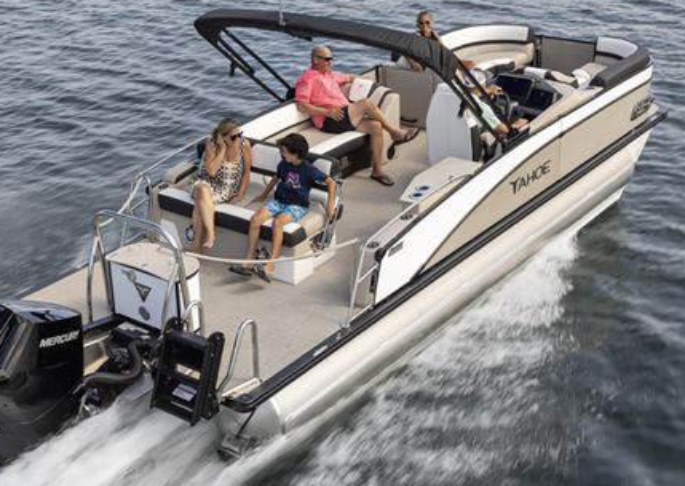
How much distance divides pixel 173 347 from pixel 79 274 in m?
2.04

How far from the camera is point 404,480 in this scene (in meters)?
7.21

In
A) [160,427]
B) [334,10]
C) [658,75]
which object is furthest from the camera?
[334,10]

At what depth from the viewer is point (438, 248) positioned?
8.40 m

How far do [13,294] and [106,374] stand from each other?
3667mm

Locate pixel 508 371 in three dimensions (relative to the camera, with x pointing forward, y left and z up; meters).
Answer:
(8.47, -1.50, -1.16)

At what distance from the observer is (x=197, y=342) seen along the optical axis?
21.2 ft

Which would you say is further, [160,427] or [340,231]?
[340,231]

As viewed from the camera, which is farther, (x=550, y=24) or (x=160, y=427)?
(x=550, y=24)

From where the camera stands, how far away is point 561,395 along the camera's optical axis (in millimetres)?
8206

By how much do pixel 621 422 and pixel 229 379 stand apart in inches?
134

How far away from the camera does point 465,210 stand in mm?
8593

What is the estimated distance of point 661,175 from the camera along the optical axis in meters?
12.5

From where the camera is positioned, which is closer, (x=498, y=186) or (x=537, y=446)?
(x=537, y=446)

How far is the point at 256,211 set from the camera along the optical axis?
321 inches

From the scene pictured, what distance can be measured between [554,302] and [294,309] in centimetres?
310

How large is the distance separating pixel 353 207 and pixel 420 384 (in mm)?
2069

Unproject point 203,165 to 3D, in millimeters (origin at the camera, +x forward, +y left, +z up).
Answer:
(8476, 1262, 703)

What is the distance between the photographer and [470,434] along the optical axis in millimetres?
7691

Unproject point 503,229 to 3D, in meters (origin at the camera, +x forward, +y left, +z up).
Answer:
(9.20, -1.58, 0.13)

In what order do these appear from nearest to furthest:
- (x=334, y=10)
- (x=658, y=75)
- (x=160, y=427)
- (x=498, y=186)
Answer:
(x=160, y=427), (x=498, y=186), (x=658, y=75), (x=334, y=10)

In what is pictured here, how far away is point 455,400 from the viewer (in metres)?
8.08

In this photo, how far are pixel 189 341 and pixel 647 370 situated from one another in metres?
4.44
